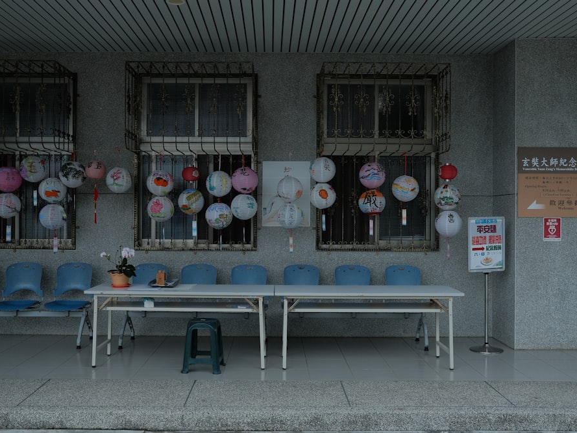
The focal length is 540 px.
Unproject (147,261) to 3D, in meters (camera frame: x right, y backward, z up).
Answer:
(-1.77, -6.74, -0.57)

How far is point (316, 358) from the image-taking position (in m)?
5.70

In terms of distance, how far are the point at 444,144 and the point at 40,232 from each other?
17.2ft

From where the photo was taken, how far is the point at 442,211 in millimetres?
6320

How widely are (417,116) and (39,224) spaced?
5015 millimetres

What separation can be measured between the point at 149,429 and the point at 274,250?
10.3ft

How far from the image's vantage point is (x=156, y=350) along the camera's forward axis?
235 inches

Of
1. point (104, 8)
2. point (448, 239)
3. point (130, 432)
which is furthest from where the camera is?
point (448, 239)

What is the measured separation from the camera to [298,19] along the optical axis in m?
5.78

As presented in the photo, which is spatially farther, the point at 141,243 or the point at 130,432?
the point at 141,243

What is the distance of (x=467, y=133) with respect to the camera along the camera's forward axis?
6.83 meters

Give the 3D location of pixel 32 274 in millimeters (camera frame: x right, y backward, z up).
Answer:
(-3113, -6508, -701)

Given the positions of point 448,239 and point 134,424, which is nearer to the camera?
point 134,424

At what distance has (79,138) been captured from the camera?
677 centimetres

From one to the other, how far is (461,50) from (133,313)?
513 cm

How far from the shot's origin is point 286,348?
552 centimetres

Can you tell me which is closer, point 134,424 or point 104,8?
point 134,424

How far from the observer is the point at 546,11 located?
215 inches

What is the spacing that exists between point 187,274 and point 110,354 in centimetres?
128

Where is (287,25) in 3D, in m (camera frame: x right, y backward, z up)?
(-0.01, -5.92, 2.09)

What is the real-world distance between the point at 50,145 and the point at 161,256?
1.98 m

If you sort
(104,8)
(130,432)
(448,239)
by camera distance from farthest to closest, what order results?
(448,239), (104,8), (130,432)

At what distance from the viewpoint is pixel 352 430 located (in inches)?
158
